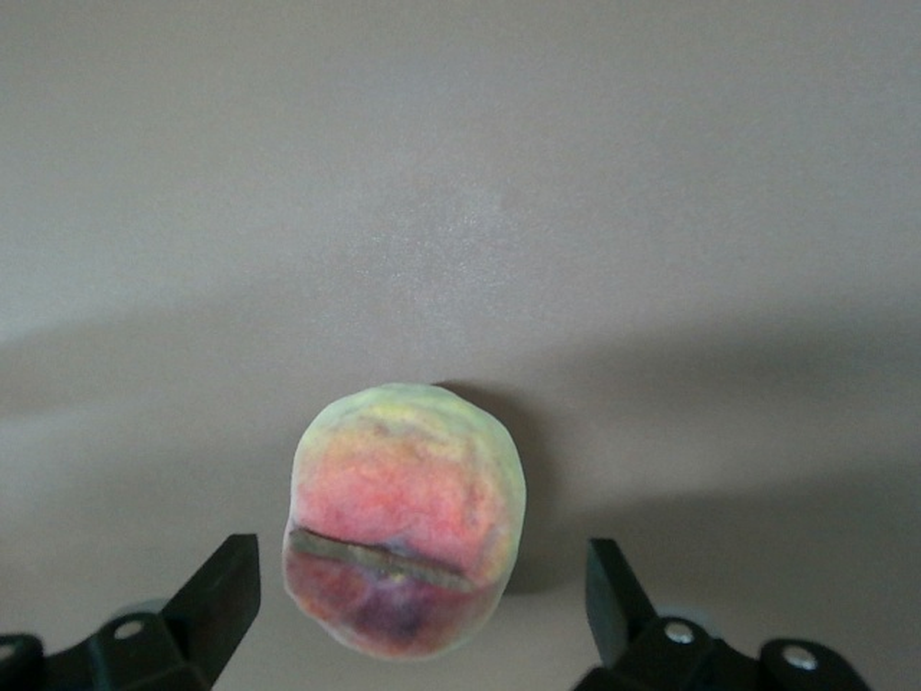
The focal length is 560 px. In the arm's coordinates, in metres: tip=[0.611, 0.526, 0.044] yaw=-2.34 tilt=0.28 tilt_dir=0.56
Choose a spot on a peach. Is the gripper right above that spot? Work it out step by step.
Peach: at (407, 514)
Where the gripper would land: (427, 550)
Error right in the picture ~ 0.002 m
Error up in the picture ~ 0.018 m
Picture right, in the arm's axes = (cos(yaw), sin(yaw)) = (cos(-2.34), sin(-2.34)) = (-0.696, -0.718)
Picture up, in the arm's axes = (-sin(yaw), cos(yaw)) = (0.718, -0.696)
Move = error right * picture right + error up * picture up = 0.002 * (-0.696, -0.718) + 0.018 * (0.718, -0.696) = (0.012, -0.014) m
Target = tip + move = (0.611, 0.526) + (0.012, -0.014) = (0.623, 0.512) m
Distance to move = sqrt(0.012**2 + (-0.014)**2) = 0.018 m
Lined up (within 0.02 m)? 0.018 < 0.02, so yes
